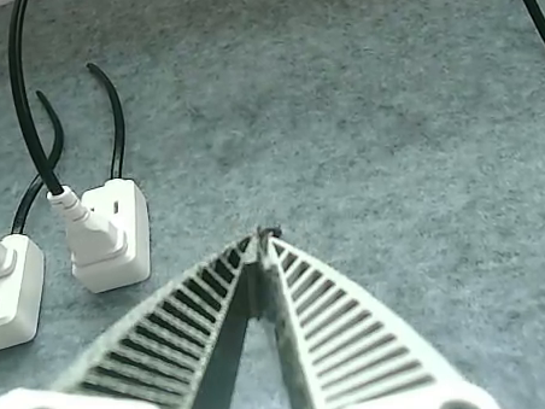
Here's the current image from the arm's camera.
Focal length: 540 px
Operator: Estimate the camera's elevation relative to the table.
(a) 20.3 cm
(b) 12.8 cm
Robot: (a)
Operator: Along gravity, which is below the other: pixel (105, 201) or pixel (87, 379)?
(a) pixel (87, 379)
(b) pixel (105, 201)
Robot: (b)
